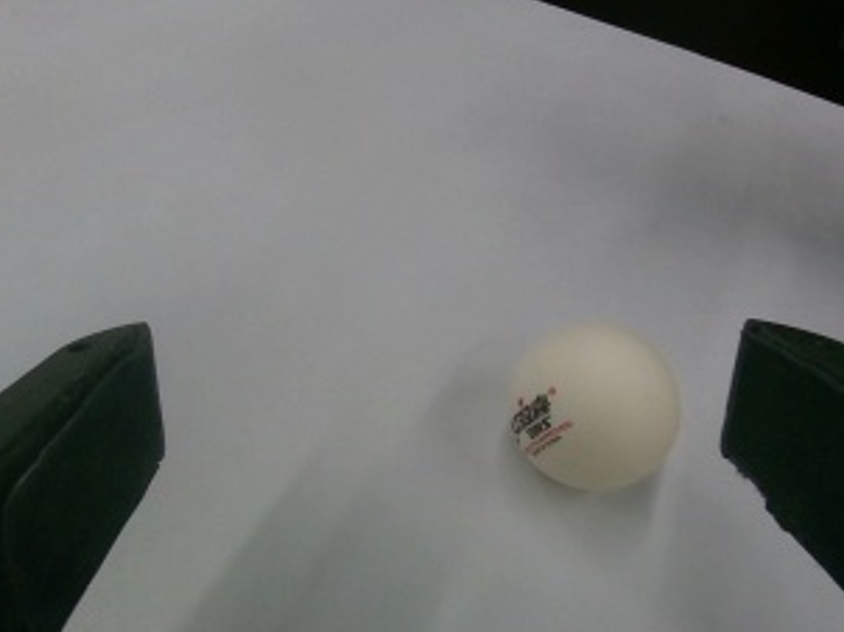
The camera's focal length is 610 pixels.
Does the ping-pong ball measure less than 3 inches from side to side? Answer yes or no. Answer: yes
